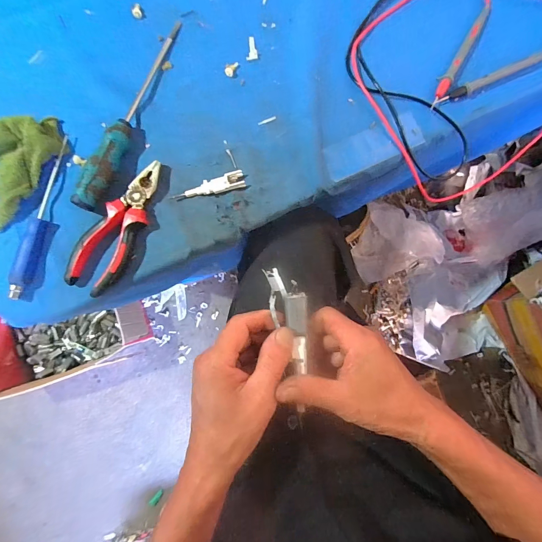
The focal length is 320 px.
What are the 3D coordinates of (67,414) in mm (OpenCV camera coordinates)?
(-622, 440, 986)

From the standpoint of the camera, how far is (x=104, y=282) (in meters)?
0.346

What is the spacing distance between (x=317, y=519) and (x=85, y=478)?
986 millimetres

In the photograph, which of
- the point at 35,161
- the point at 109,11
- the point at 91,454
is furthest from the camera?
the point at 91,454

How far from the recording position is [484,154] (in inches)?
32.47

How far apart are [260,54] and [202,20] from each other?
3.42 inches

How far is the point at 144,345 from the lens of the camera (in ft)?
3.215

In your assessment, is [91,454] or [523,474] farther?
[91,454]

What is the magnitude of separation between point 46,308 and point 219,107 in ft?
1.005

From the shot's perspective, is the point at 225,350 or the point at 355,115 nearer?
the point at 225,350

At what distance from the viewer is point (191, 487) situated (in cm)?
25.1

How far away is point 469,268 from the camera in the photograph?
3.087ft

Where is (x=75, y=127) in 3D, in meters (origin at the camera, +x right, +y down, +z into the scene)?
(-0.235, -0.172, 0.388)

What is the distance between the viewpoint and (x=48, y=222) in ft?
1.200

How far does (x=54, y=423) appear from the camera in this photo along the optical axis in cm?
98.9

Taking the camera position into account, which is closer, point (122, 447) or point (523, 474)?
point (523, 474)

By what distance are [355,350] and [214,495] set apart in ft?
0.529

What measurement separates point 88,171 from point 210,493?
1.074 feet

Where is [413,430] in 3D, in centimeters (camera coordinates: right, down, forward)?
(11.7, 13.1, 26.5)

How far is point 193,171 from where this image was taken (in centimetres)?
37.4

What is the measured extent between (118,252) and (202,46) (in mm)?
265

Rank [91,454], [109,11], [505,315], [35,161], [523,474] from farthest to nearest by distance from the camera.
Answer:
[91,454] → [505,315] → [109,11] → [35,161] → [523,474]

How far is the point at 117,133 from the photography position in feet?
1.170
